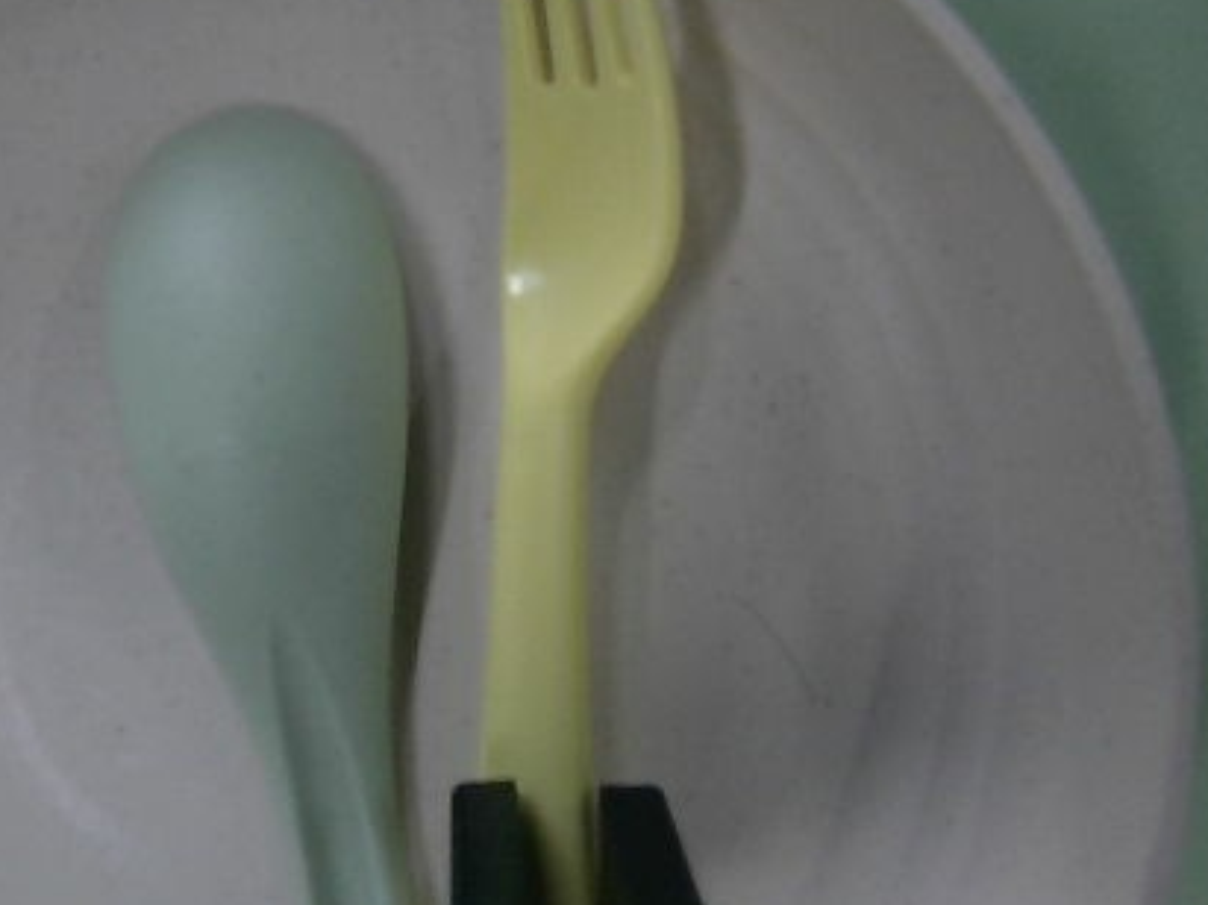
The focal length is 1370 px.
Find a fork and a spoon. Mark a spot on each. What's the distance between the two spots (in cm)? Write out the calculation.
Fork: pixel (592, 136), depth ~ 15.2 cm
Spoon: pixel (254, 274), depth ~ 15.3 cm
Difference across the image ~ 4.1 cm
Depth difference = 15.3 - 15.2 = 0.1 cm
Total distance = sqrt(difference across the image**2 + depth difference**2) = sqrt(4.1**2 + 0.1**2) = 4.1 cm
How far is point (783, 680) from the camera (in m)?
0.161
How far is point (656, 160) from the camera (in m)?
0.151
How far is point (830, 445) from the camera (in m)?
0.157
